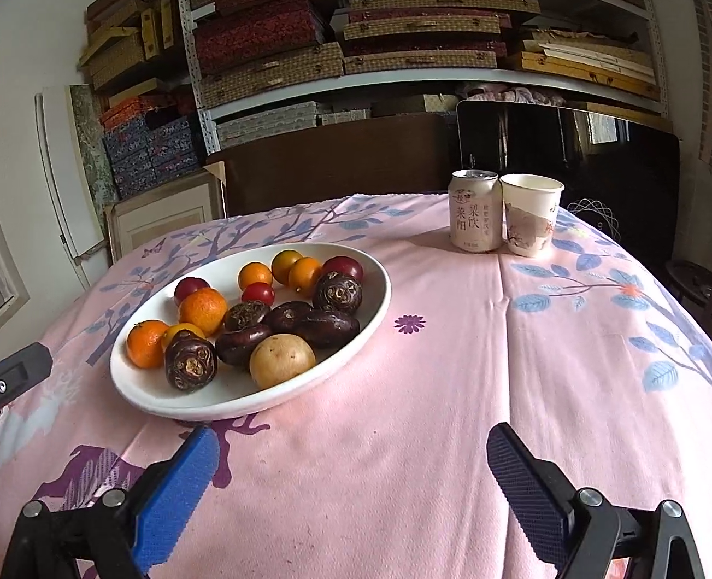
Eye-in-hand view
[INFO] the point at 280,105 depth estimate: 1133 millimeters
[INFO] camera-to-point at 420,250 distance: 397 millimeters
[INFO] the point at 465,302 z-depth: 291 millimeters
